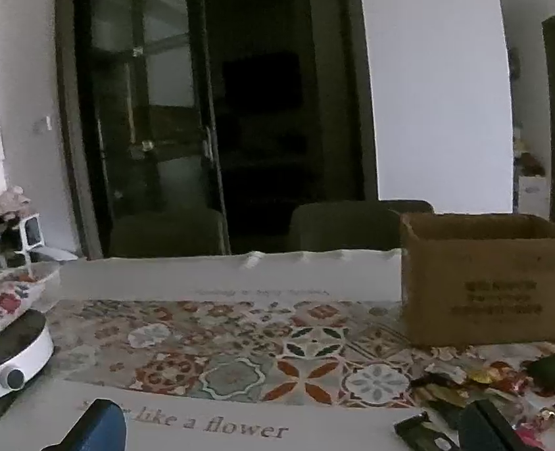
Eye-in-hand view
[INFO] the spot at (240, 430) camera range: 0.377 m.
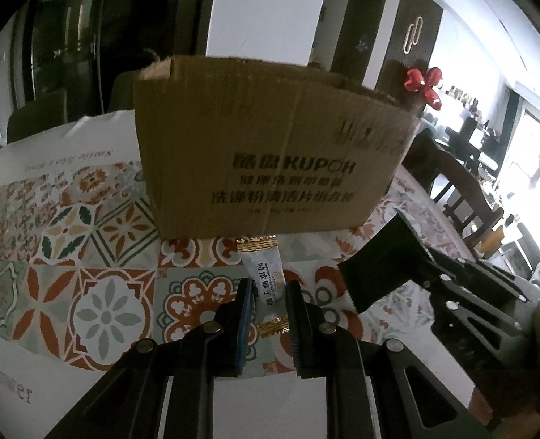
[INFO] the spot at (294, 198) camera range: 0.192 m.
